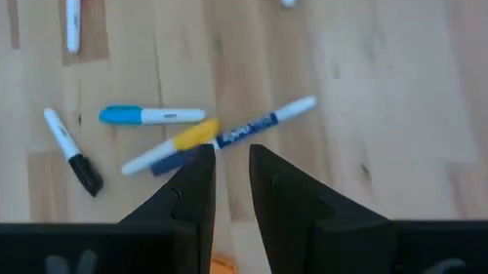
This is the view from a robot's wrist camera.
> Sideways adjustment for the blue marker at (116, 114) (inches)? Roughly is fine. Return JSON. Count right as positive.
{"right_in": -3}
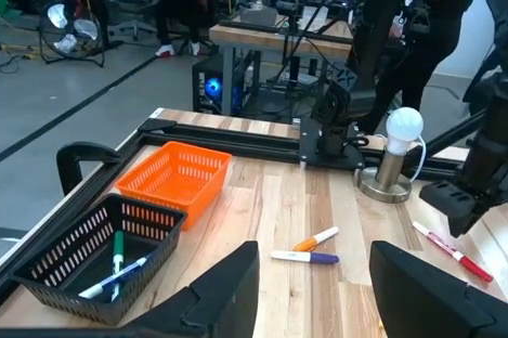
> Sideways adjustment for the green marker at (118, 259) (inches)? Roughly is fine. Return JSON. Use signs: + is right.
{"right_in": -8}
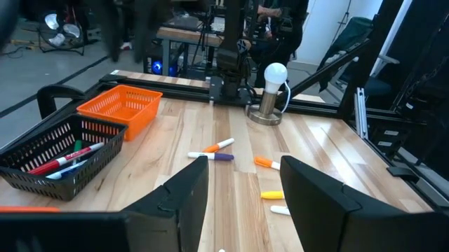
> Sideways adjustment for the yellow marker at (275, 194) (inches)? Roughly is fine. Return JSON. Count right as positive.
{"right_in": 3}
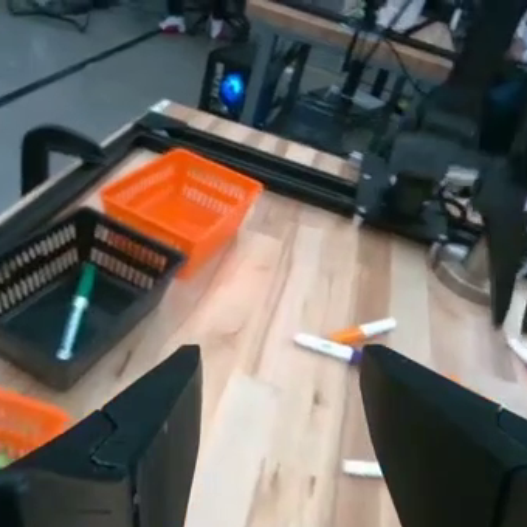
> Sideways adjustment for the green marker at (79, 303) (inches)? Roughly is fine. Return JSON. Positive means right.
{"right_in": -6}
